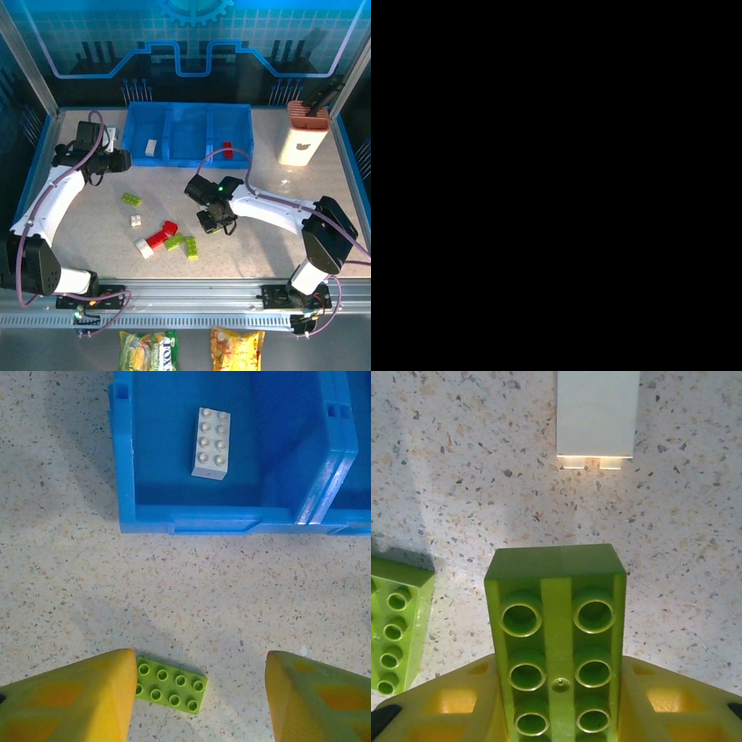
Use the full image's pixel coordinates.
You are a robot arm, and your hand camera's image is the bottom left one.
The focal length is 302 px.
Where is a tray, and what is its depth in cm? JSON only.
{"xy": [204, 518], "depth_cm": 23.7}
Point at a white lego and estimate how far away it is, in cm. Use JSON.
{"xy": [211, 431], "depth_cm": 28.8}
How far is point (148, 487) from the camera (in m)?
0.29
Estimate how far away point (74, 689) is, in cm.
6.9
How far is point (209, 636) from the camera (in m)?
0.27
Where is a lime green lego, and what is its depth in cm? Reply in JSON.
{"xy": [171, 684], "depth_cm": 25.0}
